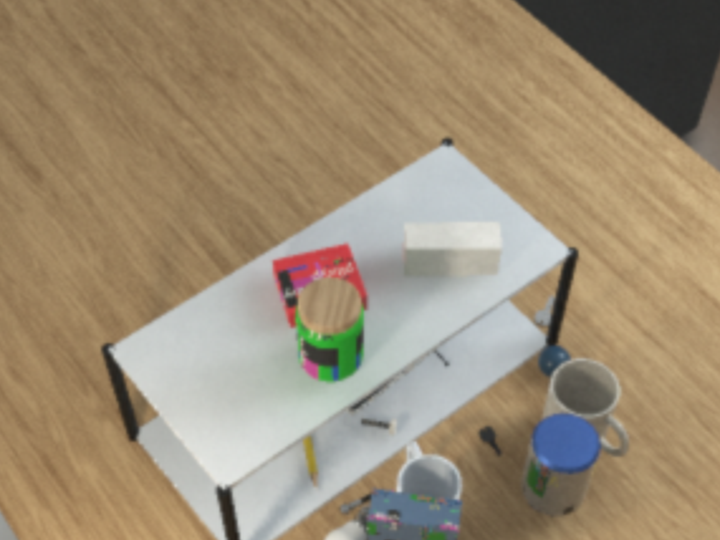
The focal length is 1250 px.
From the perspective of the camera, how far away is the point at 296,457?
1431 mm

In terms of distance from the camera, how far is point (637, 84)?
2697 millimetres

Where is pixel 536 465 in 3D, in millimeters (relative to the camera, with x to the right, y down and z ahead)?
(190, 210, 1334)

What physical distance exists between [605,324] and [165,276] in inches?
22.06

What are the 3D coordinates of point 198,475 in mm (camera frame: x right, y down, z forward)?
(-185, 236, 1417)

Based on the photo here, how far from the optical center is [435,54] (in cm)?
184.7

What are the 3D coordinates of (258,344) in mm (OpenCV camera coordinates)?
(-107, 79, 1313)

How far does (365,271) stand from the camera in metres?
1.372

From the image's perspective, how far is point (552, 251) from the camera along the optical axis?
1.389 m

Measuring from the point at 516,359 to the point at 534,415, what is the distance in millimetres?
75

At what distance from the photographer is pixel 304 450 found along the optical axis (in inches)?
56.57

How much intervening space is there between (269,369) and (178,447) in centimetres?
21.2

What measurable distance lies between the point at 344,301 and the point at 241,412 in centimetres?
16.1

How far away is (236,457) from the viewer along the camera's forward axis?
1231 mm

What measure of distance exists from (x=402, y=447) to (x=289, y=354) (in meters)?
0.220

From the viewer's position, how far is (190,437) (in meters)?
1.245

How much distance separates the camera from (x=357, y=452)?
1435mm

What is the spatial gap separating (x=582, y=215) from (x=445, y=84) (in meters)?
0.298
